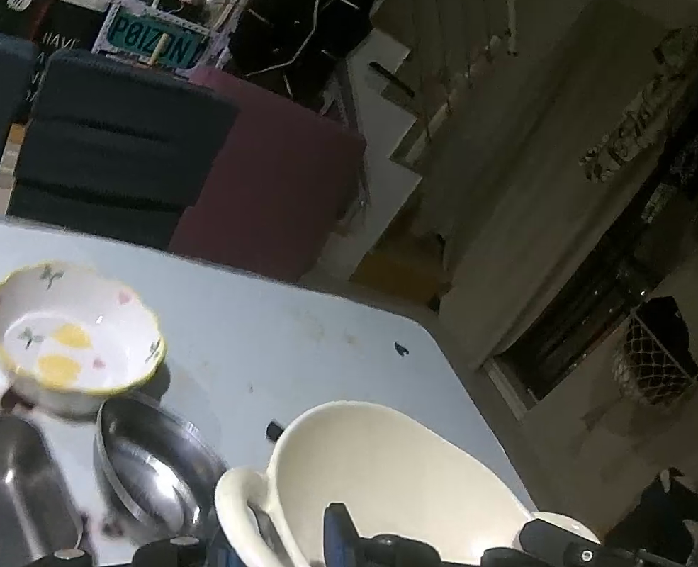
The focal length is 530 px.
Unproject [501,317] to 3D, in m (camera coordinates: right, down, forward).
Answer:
(0.809, 0.160, 2.734)

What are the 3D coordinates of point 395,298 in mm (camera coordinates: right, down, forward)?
(261, 78, 2965)

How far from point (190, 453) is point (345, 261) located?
7.768 ft

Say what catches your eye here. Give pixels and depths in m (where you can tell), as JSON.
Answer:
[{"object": "round steel dish", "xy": [155, 472], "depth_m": 0.347}, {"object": "floral bowl", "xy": [74, 344], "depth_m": 0.396}, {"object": "pale table", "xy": [326, 330], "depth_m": 0.674}, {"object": "maroon box", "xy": [276, 175], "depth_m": 2.006}, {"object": "large cream bowl", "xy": [381, 480]}]

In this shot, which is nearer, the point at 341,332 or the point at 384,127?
the point at 341,332

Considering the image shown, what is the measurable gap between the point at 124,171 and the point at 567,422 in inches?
85.97

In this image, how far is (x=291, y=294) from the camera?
2.275ft

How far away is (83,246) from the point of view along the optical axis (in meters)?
0.519

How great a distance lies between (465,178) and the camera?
281.8 cm

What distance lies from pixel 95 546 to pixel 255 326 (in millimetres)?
333

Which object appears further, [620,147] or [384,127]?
[384,127]

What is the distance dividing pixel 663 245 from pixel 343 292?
1.595 metres

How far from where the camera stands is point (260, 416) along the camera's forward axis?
1.565 ft

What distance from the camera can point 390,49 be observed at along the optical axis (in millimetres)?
2015

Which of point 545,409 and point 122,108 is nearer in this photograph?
point 122,108

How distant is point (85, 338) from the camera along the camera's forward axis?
407 mm

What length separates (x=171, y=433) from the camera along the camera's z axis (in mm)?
349

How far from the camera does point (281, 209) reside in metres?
2.126
